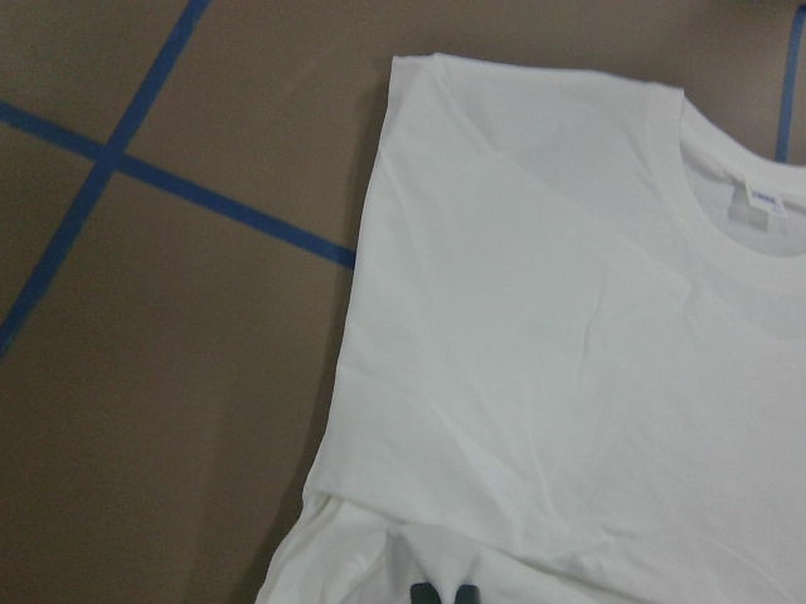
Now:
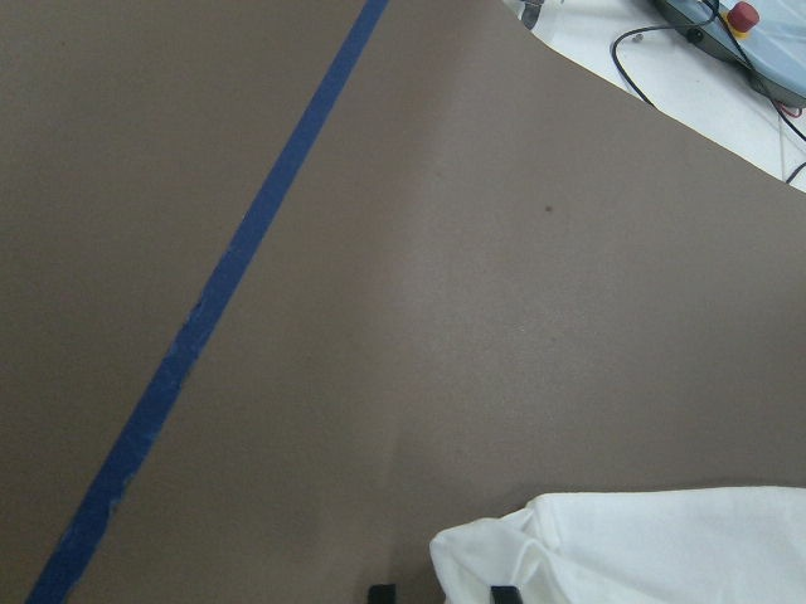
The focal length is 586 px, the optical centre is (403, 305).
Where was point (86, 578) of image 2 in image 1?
[188, 44]
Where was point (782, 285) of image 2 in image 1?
out of view
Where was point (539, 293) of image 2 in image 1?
out of view
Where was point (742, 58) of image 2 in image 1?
out of view
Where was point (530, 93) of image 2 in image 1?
out of view
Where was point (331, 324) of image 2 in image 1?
out of view
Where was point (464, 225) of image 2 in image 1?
out of view
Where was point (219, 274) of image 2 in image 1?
out of view
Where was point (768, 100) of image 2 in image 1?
out of view
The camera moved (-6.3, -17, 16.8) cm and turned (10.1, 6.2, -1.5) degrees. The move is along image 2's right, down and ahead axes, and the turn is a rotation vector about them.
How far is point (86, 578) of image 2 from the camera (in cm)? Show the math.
Match in image 1: (188, 44)
Lens distortion: small
With the camera's turn undone = (188, 44) rotated by (-10.1, -6.2, 1.5) degrees = (134, 145)
Shift in y = 145 - 578 = -433 px
Pixels from centre = 145 - 305 = -160 px
Depth = (focal length · move down - pixels from centre · move ahead) / shift = (586 · (-17) - (-160) · 16.8) / (-433) = (-9962 - (-2688)) / (-433) = -7274 / (-433) = 16.8 cm
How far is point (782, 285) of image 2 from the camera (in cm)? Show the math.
Match in image 1: out of view, so can't triangulate
Depth ≈ 33.5 cm
